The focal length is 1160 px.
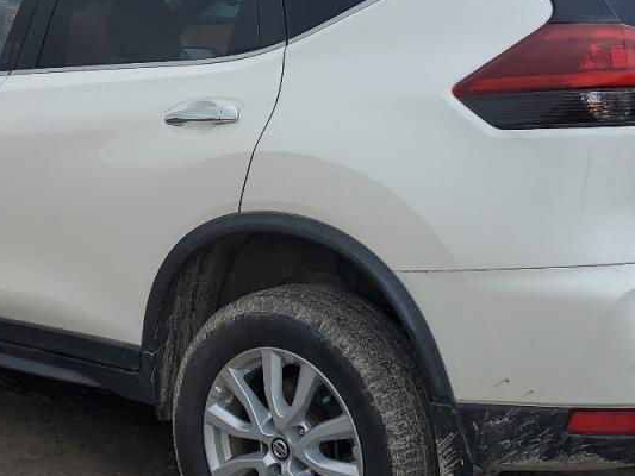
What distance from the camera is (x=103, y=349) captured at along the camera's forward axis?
344cm

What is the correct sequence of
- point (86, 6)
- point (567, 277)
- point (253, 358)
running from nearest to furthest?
point (567, 277) → point (253, 358) → point (86, 6)

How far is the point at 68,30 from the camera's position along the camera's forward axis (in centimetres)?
362

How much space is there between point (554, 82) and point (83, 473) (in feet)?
6.97

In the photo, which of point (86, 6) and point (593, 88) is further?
point (86, 6)

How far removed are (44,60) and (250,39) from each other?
84cm

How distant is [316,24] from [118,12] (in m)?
0.79

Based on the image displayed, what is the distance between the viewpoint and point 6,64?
12.3 ft

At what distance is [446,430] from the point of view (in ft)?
9.12

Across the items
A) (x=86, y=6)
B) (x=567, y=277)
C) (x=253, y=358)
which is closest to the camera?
(x=567, y=277)

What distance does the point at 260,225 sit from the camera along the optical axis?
2.98 meters

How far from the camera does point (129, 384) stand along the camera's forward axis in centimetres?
343

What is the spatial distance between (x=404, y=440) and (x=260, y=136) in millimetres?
848

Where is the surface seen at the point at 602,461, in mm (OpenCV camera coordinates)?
(644, 504, 2677)

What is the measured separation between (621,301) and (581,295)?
0.28ft

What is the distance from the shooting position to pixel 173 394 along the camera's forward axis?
11.0ft

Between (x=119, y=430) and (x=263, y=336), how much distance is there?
1.47 meters

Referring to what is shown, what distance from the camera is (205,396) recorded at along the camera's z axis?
314 cm

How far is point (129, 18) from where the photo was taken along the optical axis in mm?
3487

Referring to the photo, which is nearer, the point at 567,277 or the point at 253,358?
the point at 567,277

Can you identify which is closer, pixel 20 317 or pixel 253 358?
pixel 253 358

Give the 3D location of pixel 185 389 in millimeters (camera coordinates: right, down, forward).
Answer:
(-362, 413, 3192)

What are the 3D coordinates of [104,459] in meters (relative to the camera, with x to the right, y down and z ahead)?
(-0.73, 0.75, 3.98)
